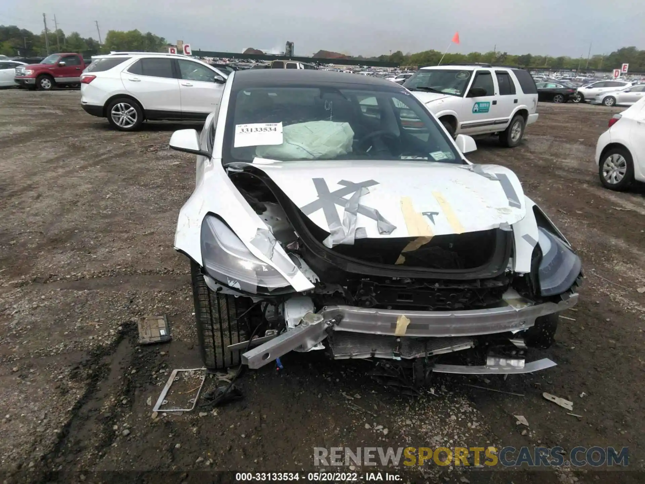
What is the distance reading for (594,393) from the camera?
2613 mm

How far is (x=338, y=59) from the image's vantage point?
127 ft

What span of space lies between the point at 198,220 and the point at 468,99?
7754 millimetres

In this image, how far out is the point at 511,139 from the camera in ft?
33.2

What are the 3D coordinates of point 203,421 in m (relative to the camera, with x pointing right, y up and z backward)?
(-0.61, -0.92, -2.24)

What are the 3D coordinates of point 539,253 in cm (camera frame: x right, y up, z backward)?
(121, -6, -246)

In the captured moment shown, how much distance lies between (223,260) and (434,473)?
1406 millimetres

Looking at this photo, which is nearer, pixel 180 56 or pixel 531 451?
pixel 531 451

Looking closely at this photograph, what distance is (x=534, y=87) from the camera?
10312 millimetres

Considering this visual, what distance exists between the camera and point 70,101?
1533 centimetres

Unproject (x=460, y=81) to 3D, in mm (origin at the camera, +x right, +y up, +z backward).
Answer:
(2784, 3230, -8867)

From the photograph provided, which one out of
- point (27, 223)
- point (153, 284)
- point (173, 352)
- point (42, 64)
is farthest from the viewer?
point (42, 64)

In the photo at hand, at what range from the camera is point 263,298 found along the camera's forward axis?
206cm

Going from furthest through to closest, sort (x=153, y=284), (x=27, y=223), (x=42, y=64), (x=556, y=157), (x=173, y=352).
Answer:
1. (x=42, y=64)
2. (x=556, y=157)
3. (x=27, y=223)
4. (x=153, y=284)
5. (x=173, y=352)

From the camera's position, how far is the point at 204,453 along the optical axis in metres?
2.07

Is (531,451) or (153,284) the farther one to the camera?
(153,284)

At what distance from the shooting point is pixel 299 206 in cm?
228

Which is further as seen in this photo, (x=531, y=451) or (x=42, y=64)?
(x=42, y=64)

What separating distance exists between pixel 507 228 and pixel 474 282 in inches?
14.6

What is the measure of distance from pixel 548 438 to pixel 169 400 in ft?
6.57

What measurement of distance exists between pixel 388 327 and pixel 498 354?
0.76m

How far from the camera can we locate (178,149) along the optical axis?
123 inches

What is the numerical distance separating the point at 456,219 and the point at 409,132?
4.49 feet
